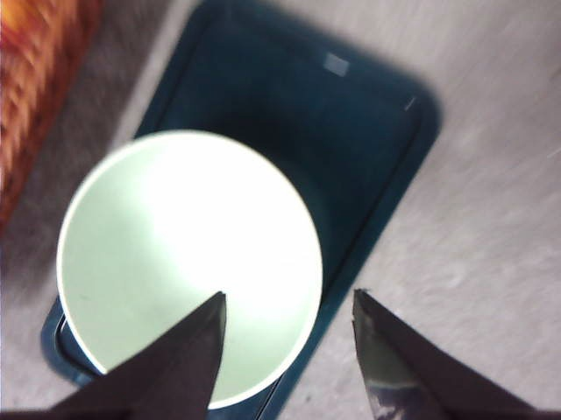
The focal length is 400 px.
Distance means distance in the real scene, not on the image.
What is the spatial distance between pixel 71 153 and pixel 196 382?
22.0 centimetres

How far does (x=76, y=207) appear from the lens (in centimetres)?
19.6

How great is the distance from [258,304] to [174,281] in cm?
5.6

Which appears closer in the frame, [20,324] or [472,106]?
[472,106]

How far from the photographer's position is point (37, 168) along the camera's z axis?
26.5cm

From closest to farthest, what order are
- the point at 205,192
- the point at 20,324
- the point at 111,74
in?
the point at 205,192, the point at 111,74, the point at 20,324

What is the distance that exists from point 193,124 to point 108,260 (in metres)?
0.095

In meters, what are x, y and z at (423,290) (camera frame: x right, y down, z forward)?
(0.081, 0.049, 0.239)

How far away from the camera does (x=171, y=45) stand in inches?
9.72

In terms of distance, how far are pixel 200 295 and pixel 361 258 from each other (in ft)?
0.336

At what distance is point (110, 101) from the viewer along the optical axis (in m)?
0.255

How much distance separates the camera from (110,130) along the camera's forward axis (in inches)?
10.10

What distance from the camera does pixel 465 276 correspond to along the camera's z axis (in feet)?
0.771

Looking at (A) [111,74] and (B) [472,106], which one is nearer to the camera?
(B) [472,106]

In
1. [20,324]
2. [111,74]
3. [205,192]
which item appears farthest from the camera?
[20,324]

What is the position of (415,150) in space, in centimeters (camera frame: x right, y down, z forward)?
(7.3, -3.4, 22.9)

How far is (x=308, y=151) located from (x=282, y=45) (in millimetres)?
64

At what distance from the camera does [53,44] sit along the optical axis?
0.638 feet

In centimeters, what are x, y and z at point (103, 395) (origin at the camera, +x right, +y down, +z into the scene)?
(-3.3, 3.3, 7.1)

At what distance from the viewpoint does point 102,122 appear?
0.842 feet

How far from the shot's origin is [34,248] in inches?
10.60

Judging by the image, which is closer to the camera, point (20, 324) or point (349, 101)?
point (349, 101)

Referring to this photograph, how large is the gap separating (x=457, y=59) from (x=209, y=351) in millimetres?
210
